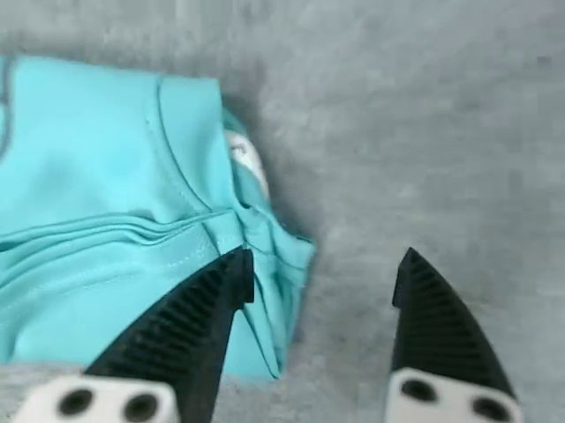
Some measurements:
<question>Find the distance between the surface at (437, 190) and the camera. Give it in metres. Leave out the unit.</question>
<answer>0.167</answer>
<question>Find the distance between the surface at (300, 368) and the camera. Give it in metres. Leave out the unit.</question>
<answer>0.201</answer>
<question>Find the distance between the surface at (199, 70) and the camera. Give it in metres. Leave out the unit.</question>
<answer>0.147</answer>
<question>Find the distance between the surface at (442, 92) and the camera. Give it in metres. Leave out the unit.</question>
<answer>0.152</answer>
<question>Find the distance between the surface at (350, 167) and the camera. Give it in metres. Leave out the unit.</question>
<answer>0.162</answer>
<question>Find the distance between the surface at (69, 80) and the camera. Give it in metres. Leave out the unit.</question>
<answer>0.141</answer>
